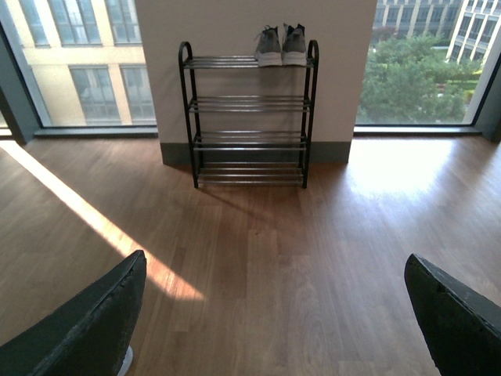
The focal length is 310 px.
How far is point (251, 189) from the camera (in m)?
1.370
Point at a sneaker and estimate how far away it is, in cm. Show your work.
Location: (267, 54)
Endpoints: (266, 27), (268, 65)
Size in pixels = √((268 - 266)² + (65 - 27)²) = 38 px
Physical size ≈ 14.5 cm
Depth = focal length × physical size / size in pixels = 310 × 14.5 / 38 = 118.3 cm
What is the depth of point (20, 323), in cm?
80.8
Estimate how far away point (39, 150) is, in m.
1.741
